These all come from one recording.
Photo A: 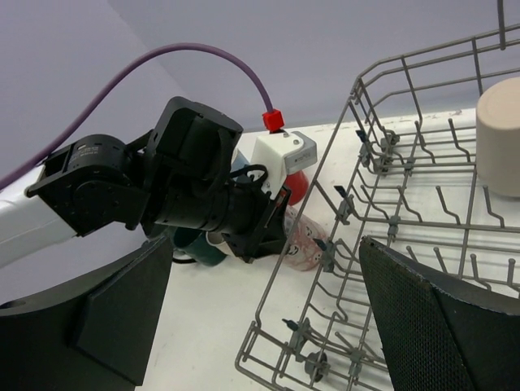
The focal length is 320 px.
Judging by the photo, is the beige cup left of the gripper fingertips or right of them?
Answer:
right
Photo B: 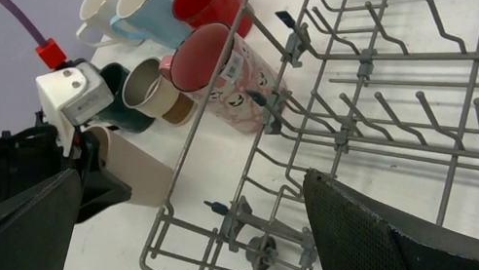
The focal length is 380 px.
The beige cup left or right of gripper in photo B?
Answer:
left
